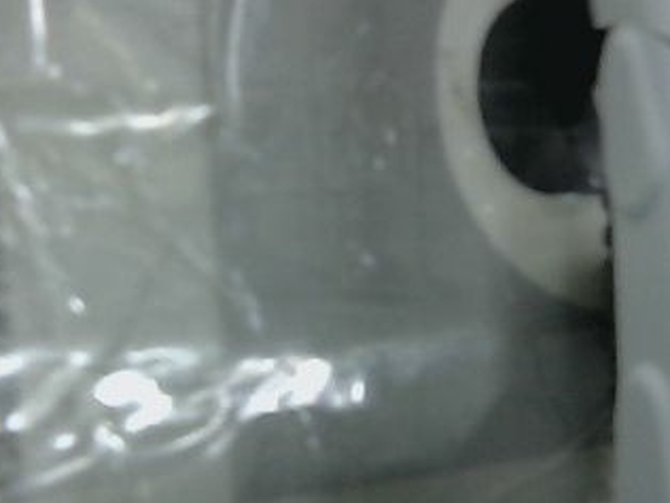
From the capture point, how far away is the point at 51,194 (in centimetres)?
12.0

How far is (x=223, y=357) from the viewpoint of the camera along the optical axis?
12.6 centimetres

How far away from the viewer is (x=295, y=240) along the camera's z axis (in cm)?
13.0

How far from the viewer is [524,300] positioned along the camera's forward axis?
0.447ft

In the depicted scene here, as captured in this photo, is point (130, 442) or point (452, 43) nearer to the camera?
point (130, 442)

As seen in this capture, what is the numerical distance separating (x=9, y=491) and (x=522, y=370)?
64 mm

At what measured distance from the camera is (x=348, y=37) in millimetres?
135

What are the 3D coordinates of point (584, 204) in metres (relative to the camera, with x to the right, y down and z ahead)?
(0.036, -0.007, 0.141)

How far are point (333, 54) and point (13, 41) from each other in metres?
0.041

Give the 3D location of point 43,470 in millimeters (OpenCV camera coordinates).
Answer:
(-34, 25, 115)

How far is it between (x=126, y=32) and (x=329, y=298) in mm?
43

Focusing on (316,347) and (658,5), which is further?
(316,347)

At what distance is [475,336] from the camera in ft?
0.438

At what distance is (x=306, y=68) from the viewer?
0.434ft

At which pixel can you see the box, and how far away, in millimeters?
[196, 217], 126 millimeters

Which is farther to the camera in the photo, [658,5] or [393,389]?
[393,389]

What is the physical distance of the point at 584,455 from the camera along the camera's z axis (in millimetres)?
111

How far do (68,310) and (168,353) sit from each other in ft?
0.044
